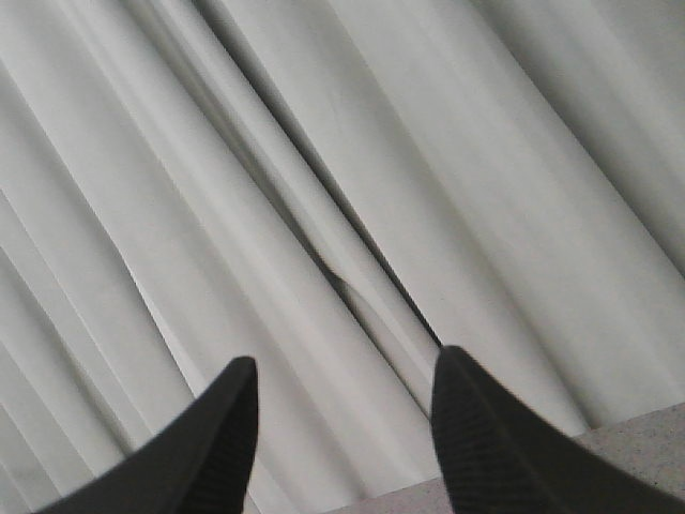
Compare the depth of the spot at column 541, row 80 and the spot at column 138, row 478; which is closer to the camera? spot at column 138, row 478
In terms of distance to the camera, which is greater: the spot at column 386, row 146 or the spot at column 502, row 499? spot at column 386, row 146
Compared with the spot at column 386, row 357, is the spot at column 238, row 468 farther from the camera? No
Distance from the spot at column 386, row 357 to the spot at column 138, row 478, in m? 0.647
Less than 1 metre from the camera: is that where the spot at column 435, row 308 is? Yes
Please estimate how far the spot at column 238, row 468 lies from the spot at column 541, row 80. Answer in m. 0.553
